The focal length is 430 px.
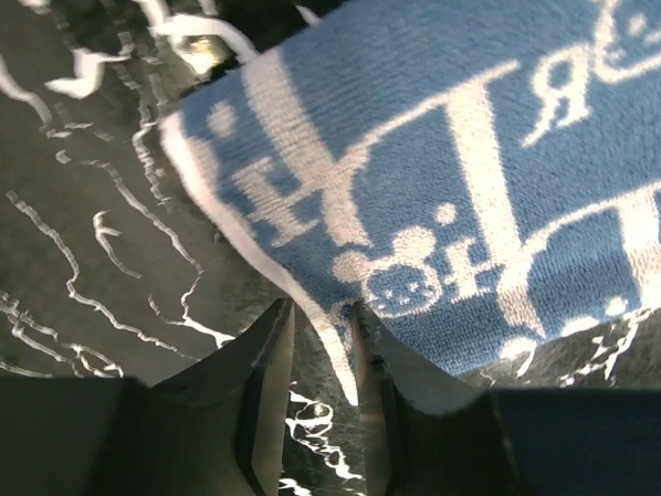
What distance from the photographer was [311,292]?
0.14 metres

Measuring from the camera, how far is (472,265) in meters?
0.13

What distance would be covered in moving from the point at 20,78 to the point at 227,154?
0.192ft

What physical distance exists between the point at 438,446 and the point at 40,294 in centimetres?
15.7

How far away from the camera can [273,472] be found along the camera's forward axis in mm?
99

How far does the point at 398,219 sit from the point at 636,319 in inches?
5.17

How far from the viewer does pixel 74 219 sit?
0.14 m

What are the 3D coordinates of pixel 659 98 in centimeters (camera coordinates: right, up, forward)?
(8.0, 3.6, 10.5)

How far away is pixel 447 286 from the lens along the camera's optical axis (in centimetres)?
13.7

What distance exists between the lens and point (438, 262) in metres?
0.13

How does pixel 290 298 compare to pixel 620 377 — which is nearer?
pixel 290 298

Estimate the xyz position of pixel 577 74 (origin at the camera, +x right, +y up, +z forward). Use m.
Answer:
(0.057, 0.040, 0.100)

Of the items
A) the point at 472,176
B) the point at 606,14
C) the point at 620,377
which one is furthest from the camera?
the point at 620,377

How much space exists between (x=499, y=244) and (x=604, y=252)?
3.2 cm

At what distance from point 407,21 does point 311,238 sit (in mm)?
60

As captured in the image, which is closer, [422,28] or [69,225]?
[422,28]

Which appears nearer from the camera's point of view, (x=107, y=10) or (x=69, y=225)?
(x=107, y=10)

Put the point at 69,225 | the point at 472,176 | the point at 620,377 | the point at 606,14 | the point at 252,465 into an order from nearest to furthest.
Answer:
the point at 252,465 → the point at 606,14 → the point at 472,176 → the point at 69,225 → the point at 620,377

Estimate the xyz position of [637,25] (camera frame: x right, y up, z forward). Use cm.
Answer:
(6.7, 4.8, 9.4)

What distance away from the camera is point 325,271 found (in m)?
0.13

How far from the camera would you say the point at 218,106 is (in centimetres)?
10.2

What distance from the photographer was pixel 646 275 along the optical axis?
130 mm

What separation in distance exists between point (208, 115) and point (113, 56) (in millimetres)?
32
